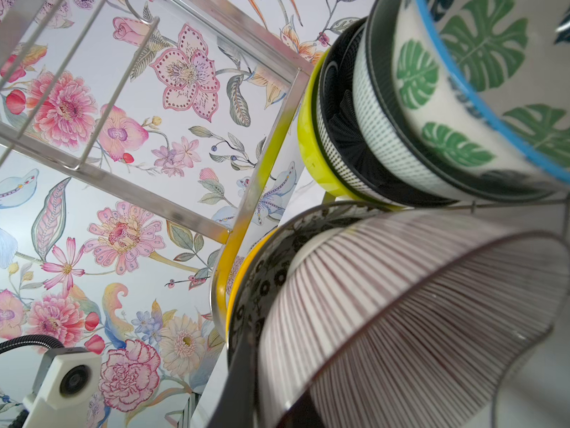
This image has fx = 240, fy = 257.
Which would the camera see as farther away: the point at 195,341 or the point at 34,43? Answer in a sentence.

The farther one is the point at 195,341.

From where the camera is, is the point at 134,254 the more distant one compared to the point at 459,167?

Yes.

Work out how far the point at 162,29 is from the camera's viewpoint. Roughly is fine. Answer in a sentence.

It's 45 cm away.

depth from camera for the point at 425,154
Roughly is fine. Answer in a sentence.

It's roughly 10 cm from the lens.

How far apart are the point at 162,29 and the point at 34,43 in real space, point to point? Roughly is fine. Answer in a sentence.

That's roughly 23 cm.

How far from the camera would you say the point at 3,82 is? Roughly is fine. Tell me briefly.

Around 38 cm.

